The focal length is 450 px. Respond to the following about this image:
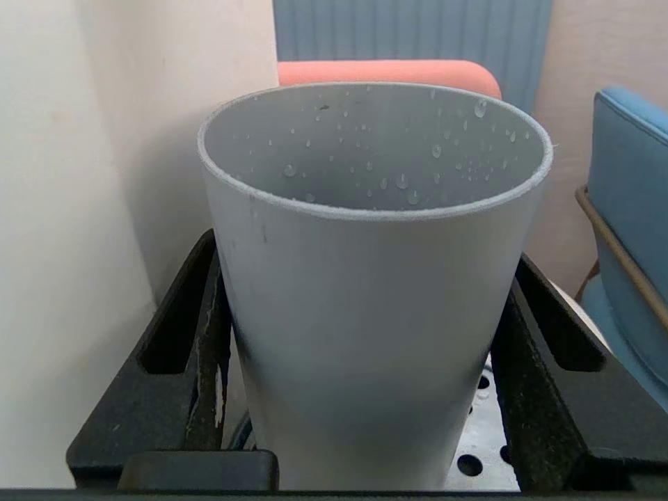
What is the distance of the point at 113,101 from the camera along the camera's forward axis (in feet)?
0.288

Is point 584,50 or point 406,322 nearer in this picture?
point 406,322

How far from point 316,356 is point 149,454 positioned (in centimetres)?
3.4

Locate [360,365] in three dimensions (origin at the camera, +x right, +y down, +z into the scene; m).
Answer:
(0.005, 0.022, 0.087)

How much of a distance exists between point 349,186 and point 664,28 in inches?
37.16

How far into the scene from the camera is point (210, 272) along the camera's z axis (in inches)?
4.34

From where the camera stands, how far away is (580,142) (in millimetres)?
941

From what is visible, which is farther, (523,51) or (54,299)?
(523,51)

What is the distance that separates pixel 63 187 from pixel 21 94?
0.018 meters

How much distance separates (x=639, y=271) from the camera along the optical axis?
67.9 centimetres

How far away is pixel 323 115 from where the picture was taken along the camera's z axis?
13.0cm

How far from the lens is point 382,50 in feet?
3.072

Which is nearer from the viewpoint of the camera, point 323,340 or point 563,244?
point 323,340

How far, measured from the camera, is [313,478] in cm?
11.5

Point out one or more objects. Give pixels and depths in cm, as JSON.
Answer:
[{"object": "cup", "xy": [367, 313], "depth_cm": 7.9}]

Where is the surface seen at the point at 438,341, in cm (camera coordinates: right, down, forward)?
(2.0, 1.7, 8.7)

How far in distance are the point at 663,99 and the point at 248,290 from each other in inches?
40.62

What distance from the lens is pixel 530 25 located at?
85.0cm
